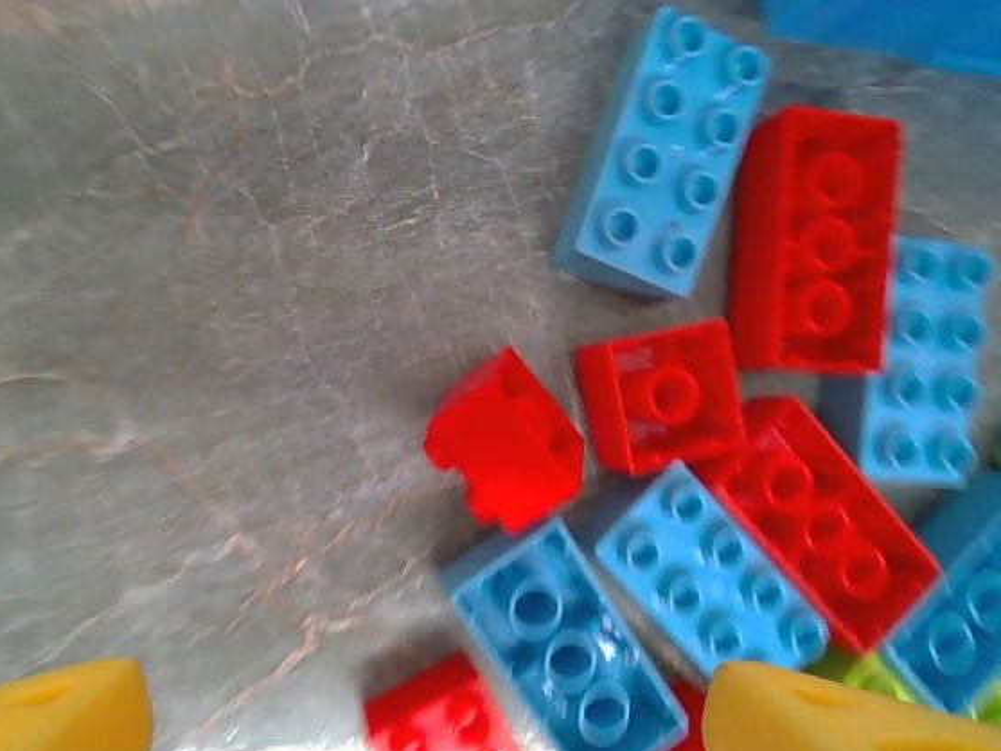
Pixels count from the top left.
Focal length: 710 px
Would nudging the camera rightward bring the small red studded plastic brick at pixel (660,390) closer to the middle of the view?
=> Yes.
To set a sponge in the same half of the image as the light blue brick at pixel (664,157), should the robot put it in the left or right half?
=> Right.
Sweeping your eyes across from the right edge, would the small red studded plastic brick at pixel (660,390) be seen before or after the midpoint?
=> Before.
